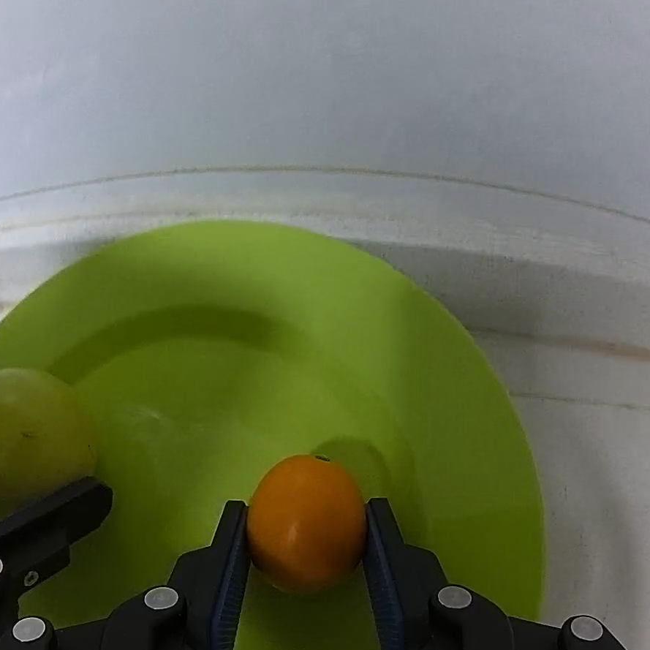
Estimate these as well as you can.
Q: Judging by the image, how wide do you think the small orange fruit is? Use a full sentence.
A: The small orange fruit is approximately 3.0 cm in width.
Q: What's the 3D distance the small orange fruit seen at (305, 520) to the plate seen at (216, 349)? Reply in plain English.
A: Straight-line distance, the small orange fruit seen at (305, 520) to the plate seen at (216, 349): 7.6 cm.
Q: What's nearer the camera in this picture, the small orange fruit or the plate? Use a full sentence.
A: From the camera's viewpoint, the closer of the small orange fruit and the plate is the small orange fruit.
